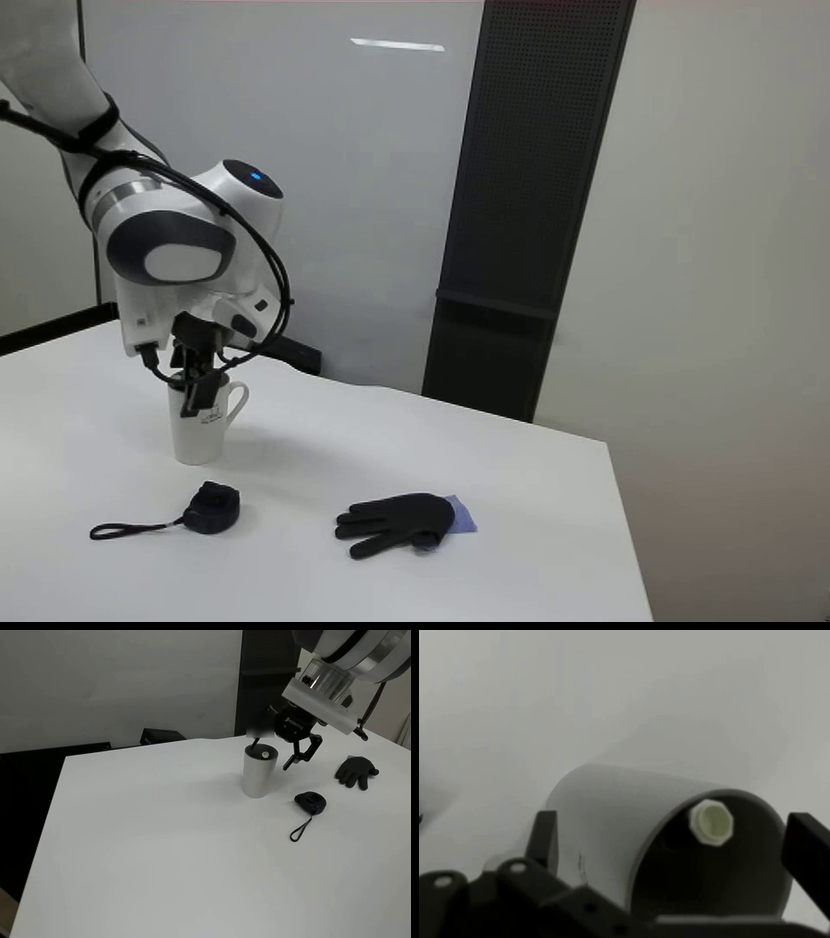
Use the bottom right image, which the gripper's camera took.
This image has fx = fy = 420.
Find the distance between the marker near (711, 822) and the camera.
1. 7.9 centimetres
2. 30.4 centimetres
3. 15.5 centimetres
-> 3
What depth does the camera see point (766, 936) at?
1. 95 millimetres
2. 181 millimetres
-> 1
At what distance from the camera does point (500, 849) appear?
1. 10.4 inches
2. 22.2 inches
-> 1
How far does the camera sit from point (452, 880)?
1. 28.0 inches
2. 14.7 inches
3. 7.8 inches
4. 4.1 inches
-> 4
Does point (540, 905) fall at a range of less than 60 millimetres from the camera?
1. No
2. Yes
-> 1
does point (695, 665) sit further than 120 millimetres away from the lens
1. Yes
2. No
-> 1
